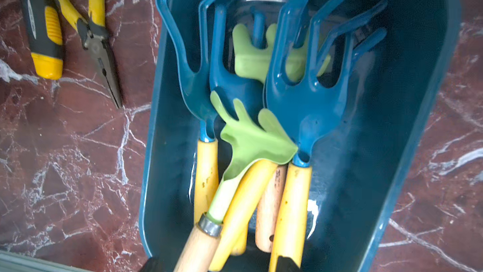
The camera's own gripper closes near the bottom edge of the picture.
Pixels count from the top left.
The straight-line distance between the gripper tips and the wooden handle at (271,198) is 4 in.
Horizontally, the dark teal plastic storage box at (361,157) is offset from the gripper to the right.
The distance between the camera and the dark teal plastic storage box at (361,157) comes out to 7 in.
